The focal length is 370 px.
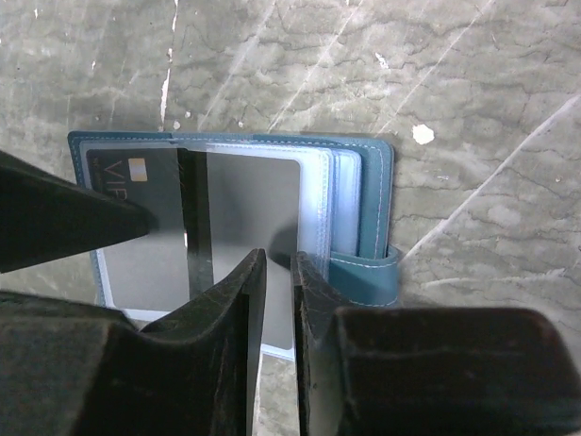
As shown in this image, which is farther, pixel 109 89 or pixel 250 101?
pixel 109 89

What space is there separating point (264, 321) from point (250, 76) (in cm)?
10.6

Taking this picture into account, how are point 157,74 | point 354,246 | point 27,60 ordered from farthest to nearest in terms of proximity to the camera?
point 27,60, point 157,74, point 354,246

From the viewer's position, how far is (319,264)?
0.482 ft

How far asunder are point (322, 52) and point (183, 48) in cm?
6.6

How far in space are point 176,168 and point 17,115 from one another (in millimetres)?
136

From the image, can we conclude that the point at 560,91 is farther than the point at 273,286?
No

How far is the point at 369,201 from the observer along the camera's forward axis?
0.454 feet

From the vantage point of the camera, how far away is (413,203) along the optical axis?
0.458 feet

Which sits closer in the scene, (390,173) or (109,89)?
(390,173)

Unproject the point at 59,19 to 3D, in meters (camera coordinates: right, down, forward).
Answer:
(-0.120, -0.103, 0.189)

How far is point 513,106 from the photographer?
0.387ft

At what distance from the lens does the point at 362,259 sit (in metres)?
0.14

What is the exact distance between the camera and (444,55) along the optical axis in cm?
12.2

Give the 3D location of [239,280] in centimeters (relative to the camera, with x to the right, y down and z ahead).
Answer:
(-1.5, 1.9, 11.0)

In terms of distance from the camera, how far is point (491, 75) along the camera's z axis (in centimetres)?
11.8

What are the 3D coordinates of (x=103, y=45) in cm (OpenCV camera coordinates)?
(-9.3, -8.6, 18.2)

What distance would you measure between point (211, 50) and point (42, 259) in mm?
124

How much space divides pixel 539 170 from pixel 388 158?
49 mm

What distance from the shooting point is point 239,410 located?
0.267ft

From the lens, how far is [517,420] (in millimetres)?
28

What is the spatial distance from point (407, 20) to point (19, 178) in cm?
16.2

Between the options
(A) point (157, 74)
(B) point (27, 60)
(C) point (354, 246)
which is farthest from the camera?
(B) point (27, 60)
